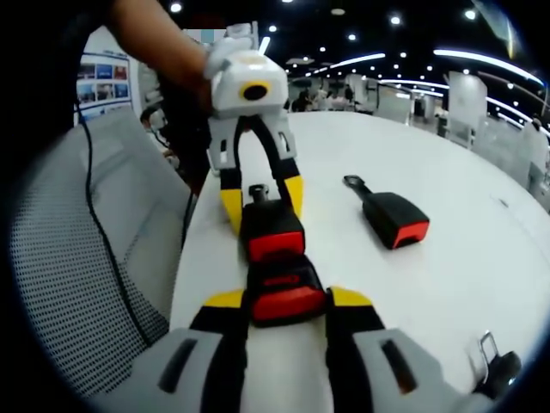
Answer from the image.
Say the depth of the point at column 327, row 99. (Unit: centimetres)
approximately 466.8 cm

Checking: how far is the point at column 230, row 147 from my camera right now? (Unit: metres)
approximately 0.175 m

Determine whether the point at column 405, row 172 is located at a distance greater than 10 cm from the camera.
yes

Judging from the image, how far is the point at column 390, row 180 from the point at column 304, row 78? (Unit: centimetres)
approximately 606.5 cm

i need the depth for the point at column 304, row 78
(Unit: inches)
approximately 182.9 in

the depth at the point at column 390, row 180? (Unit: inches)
approximately 10.7 in

